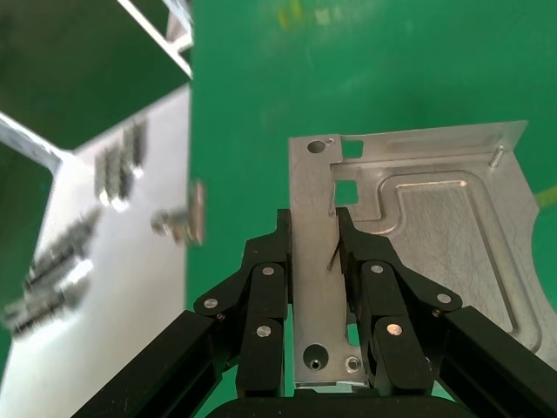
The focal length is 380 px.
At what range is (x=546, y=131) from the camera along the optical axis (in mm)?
295

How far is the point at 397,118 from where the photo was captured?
36.1 centimetres

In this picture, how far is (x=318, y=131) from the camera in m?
0.398

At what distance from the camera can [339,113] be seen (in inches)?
15.59

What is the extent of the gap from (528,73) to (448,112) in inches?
2.82

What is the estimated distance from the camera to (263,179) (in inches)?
15.92

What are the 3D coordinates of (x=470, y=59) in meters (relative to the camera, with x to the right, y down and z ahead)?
(0.181, -0.141, 0.353)

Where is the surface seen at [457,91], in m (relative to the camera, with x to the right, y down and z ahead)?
(0.165, -0.109, 0.345)

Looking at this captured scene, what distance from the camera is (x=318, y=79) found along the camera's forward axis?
1.414 ft

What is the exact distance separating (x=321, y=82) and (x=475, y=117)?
0.172 meters

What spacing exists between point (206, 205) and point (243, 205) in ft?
0.162

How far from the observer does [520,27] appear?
13.52 inches

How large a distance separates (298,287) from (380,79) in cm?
31.1

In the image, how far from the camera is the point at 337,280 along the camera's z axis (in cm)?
14.7

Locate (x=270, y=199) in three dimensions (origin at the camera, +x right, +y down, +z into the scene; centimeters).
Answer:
(-0.8, -0.9, 38.8)

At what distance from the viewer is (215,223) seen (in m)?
0.408

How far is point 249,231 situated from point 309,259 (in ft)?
0.766
